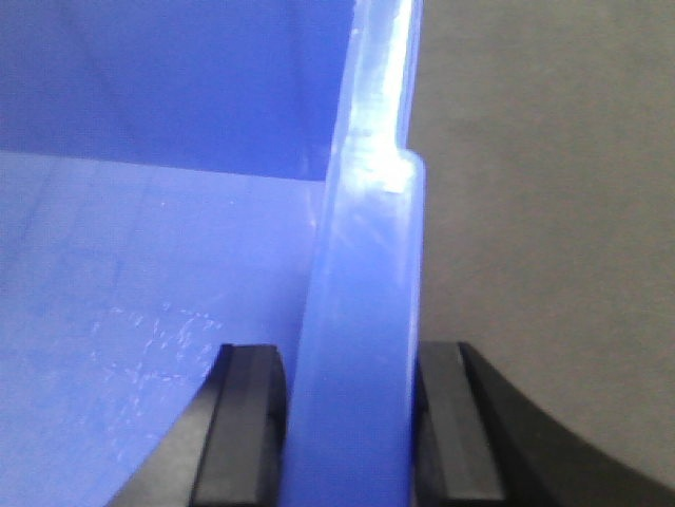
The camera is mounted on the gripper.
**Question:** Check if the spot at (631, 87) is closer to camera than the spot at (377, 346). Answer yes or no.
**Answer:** No.

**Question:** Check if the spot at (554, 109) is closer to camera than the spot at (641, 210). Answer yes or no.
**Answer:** No.

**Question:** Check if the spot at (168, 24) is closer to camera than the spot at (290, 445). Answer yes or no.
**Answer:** No.

